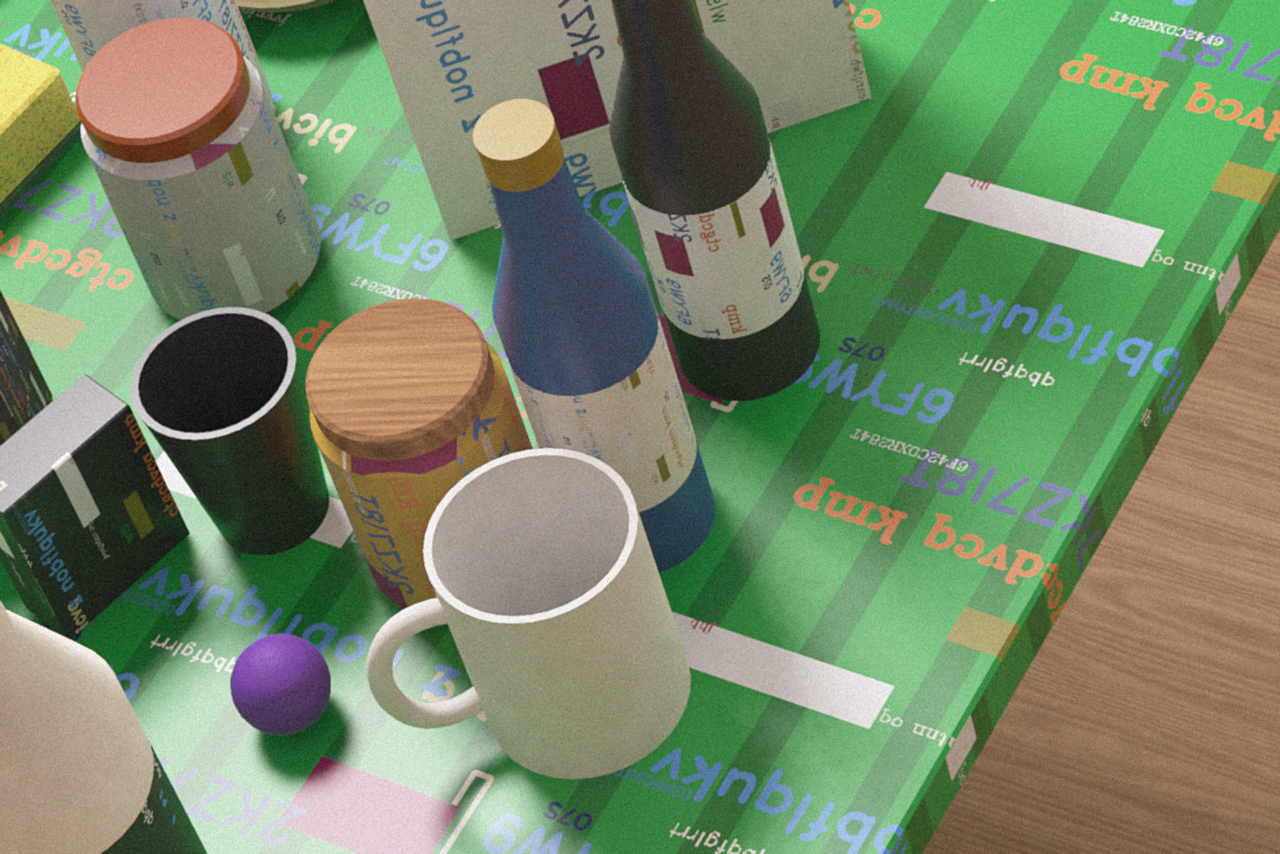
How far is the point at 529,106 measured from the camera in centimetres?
147.5

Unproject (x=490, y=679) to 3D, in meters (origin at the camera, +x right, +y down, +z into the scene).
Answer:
(-0.056, 0.095, 1.532)

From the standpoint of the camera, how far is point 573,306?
151.0 centimetres

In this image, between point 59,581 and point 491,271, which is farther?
point 491,271

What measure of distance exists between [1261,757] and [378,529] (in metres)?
1.18

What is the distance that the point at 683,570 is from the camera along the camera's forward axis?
5.322 ft

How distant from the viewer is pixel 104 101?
1.69m

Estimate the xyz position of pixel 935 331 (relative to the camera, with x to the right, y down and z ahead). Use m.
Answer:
(0.122, -0.039, 1.674)

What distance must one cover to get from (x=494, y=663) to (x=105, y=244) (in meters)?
0.38

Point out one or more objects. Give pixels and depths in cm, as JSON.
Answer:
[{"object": "ball", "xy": [280, 684], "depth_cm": 158.2}, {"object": "mug", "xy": [561, 662], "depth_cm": 151.1}]

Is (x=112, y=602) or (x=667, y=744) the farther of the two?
(x=112, y=602)

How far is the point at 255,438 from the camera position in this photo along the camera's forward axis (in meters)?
1.61

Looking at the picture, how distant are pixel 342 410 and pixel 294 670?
0.352 ft

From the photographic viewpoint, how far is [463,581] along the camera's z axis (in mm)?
1560

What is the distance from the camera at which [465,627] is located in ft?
4.95

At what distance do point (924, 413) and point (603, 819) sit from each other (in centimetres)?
22.3

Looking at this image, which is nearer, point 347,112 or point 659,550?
point 659,550

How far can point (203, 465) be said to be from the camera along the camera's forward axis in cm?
161.6
